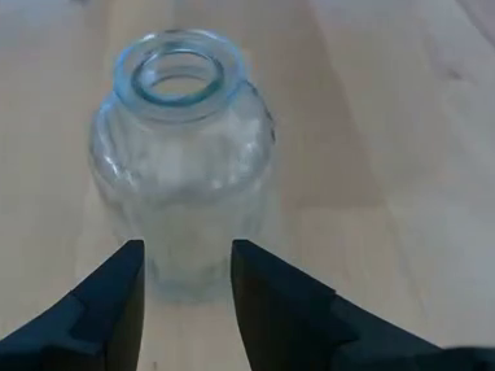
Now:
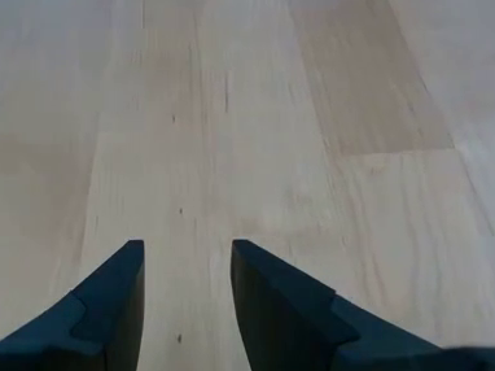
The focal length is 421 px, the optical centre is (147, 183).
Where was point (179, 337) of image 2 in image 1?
[155, 365]
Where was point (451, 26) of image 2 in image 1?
[387, 100]
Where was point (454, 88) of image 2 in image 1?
[387, 155]
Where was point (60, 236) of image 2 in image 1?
[53, 275]
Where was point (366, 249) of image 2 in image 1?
hidden
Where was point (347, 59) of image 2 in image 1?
[302, 125]
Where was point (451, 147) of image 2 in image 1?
[383, 205]
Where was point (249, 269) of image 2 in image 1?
on the gripper
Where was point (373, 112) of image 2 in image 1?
[321, 173]
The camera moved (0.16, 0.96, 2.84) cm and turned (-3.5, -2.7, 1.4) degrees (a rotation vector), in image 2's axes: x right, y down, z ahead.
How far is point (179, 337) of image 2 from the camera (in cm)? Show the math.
Same point in image 1: (155, 365)
Lens distortion: small
Without the rotation = (155, 365) rotated by (3.5, 2.7, -1.4) degrees = (178, 335)
Disparity in y = 335 - 337 = -2 px, too small to triangulate
Depth ≈ 13.5 cm
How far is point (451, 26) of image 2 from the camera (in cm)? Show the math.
Same point in image 1: (387, 100)
Lens distortion: small
Without the rotation = (387, 100) rotated by (3.5, 2.7, -1.4) degrees = (415, 64)
Disparity in y = 64 - 26 = 38 px
Pixels from centre = 64 - 183 = -119 px
Depth = (focal length · move down - pixels from centre · move ahead) / disparity = (421 · 0.96 - (-119) · 2.84) / 38 = (404.16 - (-337.96)) / 38 = 742.12 / 38 = 19.5 cm
